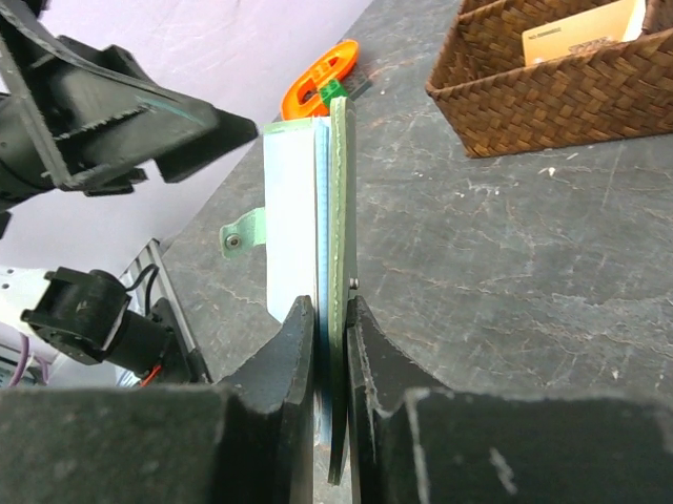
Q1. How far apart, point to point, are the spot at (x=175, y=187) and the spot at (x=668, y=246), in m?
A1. Roughly 0.714 m in a straight line.

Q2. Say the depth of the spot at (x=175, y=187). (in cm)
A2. Looks like 78.5 cm.

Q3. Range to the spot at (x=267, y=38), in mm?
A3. Approximately 764 mm.

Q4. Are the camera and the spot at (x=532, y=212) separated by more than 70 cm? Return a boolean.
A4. False

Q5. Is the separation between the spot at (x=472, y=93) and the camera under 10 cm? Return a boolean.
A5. False

